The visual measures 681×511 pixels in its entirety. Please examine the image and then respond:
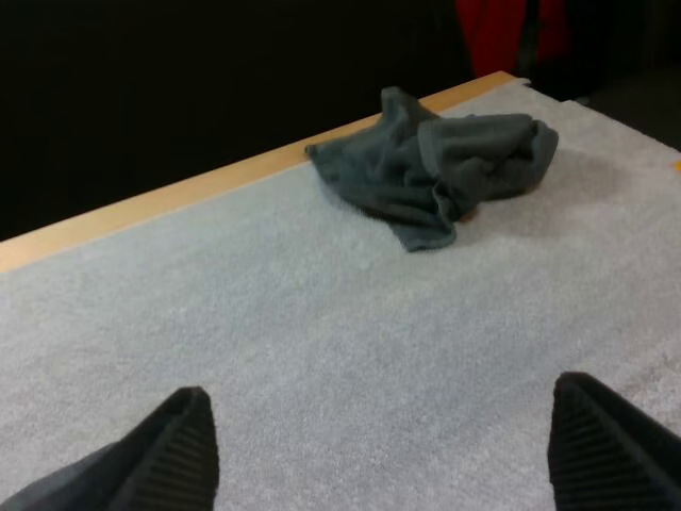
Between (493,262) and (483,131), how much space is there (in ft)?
0.450

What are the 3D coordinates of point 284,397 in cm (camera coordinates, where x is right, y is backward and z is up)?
(-5.6, -51.8, -10.4)

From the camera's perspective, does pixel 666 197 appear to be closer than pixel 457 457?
No

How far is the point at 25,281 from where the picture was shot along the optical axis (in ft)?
2.123

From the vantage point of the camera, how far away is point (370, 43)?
116.9 centimetres

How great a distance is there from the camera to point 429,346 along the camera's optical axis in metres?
0.549

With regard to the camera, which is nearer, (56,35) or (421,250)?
(421,250)

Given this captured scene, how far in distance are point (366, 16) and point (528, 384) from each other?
2.709ft

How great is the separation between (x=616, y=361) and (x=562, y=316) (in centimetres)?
6.1

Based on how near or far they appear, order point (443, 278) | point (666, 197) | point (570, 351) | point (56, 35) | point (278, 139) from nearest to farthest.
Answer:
point (570, 351) → point (443, 278) → point (666, 197) → point (56, 35) → point (278, 139)

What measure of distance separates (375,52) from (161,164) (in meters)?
0.432

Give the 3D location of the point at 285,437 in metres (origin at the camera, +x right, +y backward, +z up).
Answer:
(-0.052, -0.488, -0.127)

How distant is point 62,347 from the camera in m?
0.574

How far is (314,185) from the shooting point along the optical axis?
29.54 inches

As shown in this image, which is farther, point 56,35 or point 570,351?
point 56,35

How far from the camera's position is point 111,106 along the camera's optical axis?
1.004 meters

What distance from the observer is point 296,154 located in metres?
0.808

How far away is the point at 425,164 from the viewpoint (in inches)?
25.34

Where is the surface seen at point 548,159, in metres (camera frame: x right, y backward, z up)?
(0.202, -0.679, 0.113)

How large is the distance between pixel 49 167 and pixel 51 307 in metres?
0.483

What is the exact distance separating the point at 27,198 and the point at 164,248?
1.601 ft

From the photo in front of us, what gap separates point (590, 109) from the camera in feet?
2.861

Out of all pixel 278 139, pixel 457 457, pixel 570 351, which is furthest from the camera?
pixel 278 139
